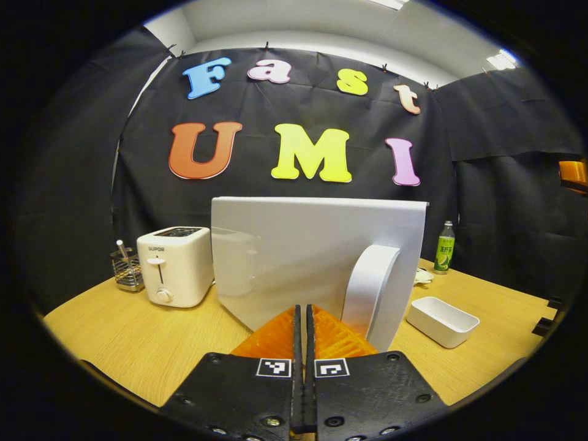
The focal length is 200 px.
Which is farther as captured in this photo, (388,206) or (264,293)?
(264,293)

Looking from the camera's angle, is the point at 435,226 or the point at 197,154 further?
the point at 435,226

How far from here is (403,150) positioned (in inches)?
32.66

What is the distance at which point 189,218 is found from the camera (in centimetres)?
71.7

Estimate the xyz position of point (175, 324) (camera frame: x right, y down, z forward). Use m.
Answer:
(-0.219, 0.209, 0.258)

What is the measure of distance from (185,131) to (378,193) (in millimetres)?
919

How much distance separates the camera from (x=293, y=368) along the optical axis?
0.061 metres

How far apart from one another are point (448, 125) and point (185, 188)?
1.608 meters

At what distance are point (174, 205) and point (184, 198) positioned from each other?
0.053m

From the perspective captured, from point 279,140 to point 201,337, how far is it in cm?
79.7

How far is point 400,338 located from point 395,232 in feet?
0.893

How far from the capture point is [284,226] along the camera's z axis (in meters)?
0.188

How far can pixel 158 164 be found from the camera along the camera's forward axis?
66.9 centimetres

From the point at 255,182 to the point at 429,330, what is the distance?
2.480 feet

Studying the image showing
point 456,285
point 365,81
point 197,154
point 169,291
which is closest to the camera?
point 169,291

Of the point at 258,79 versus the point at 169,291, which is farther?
the point at 258,79

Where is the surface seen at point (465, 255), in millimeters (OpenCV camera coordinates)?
(1027, 240, 829)

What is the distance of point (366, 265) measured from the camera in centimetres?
11.7

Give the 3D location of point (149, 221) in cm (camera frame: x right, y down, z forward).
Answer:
(-62.7, 0.1, 68.2)

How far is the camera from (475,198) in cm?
76.0

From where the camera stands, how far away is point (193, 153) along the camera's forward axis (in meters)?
0.700

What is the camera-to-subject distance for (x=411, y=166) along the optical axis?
2.739 ft

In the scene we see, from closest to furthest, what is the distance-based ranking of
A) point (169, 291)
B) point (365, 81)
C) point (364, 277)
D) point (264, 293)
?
point (364, 277), point (264, 293), point (169, 291), point (365, 81)
